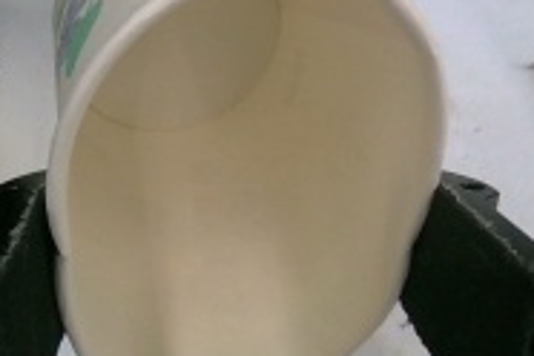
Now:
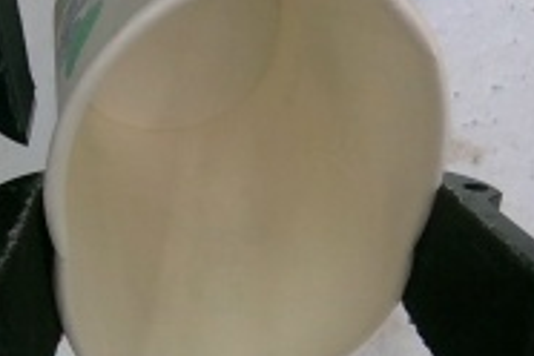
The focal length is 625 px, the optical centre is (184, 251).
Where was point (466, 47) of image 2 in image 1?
hidden
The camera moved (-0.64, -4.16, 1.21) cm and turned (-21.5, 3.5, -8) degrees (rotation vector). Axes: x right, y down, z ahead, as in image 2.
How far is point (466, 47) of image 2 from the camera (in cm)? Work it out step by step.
Match in image 1: hidden, so can't triangulate
Depth ≈ 22.0 cm
